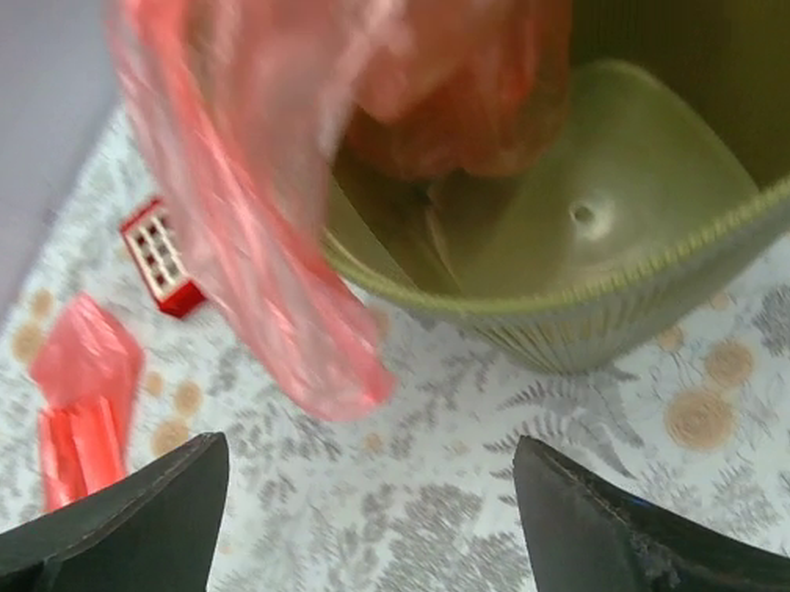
find the forward offset of the small red box at (146, 234) from the fingertips along the gripper's axis
Give it in inches. Answer: Moving straight along its axis, the tool tip reaches the level of the small red box at (146, 234) after 13.7 inches.
What's the horizontal offset of the small red box at (146, 234) from the tool tip in this view (inches)? Answer: Compared with the fingertips, the small red box at (146, 234) sits off to the side by 7.8 inches to the left.
